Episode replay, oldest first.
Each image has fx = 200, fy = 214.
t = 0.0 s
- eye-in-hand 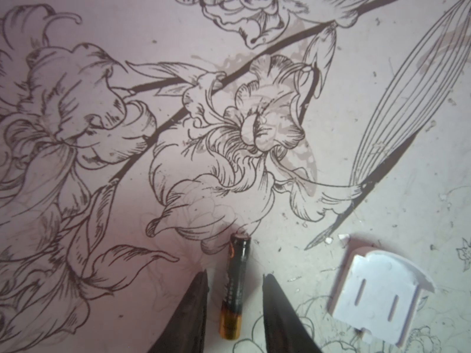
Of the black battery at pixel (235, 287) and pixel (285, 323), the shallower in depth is pixel (285, 323).
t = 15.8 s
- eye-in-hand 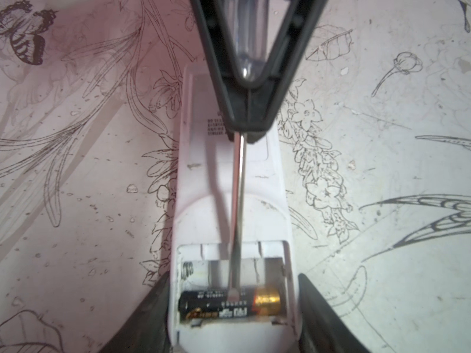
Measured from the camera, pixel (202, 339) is 80 millimeters away.
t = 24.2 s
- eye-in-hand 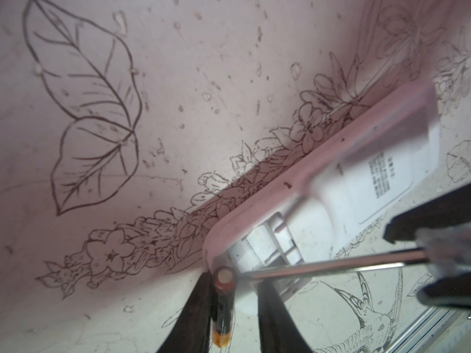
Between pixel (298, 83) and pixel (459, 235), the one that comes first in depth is pixel (459, 235).
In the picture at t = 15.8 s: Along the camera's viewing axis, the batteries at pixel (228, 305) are 85 millimeters out.
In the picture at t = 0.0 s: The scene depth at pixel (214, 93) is 101 millimeters.
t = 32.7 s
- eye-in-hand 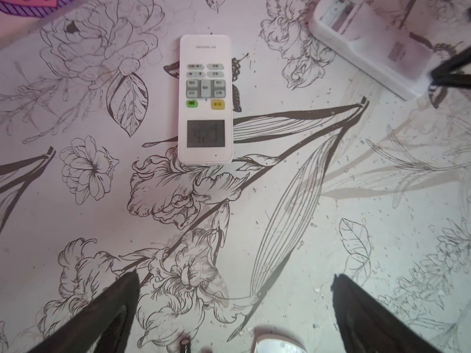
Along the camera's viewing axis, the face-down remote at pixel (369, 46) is 215 millimeters out.
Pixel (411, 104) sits 226 millimeters from the camera.
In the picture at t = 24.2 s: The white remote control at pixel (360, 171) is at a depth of 102 millimeters.
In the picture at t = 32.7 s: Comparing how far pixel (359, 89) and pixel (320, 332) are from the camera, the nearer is pixel (320, 332).
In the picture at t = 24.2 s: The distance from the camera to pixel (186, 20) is 71 millimeters.
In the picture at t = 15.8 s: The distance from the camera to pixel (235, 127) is 65 millimeters.
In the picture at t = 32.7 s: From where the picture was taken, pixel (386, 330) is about 65 millimeters away.
